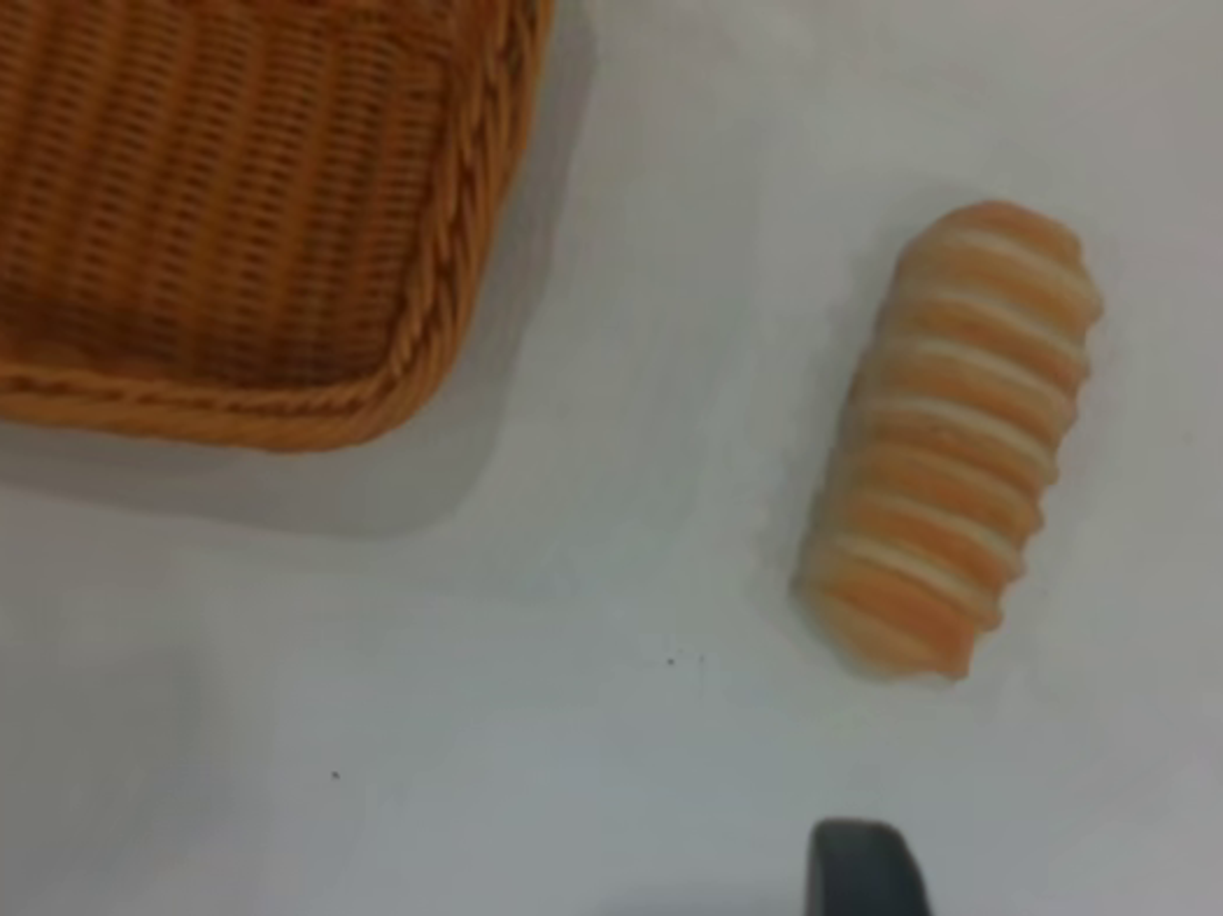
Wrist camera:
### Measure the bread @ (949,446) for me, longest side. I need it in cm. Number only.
14.6

